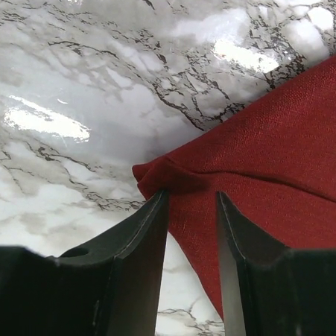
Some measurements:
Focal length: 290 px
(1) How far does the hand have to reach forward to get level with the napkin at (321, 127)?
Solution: 0.047 metres
